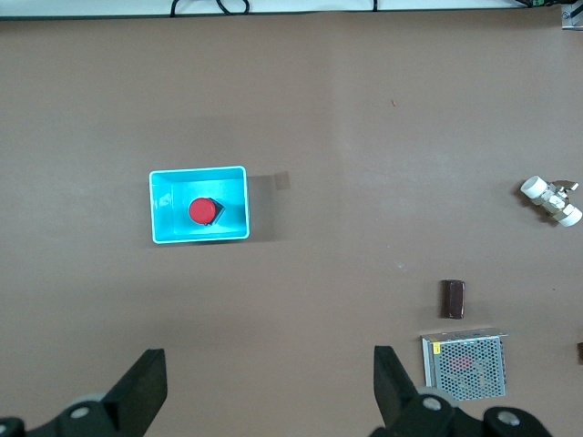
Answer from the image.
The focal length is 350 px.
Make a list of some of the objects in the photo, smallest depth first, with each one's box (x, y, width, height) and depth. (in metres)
red push button: [189, 198, 28, 27], 0.518 m
metal valve: [520, 176, 63, 51], 0.571 m
metal power supply: [422, 328, 85, 73], 0.578 m
dark brown block: [442, 279, 23, 41], 0.581 m
blue plastic tray: [149, 166, 101, 78], 0.595 m

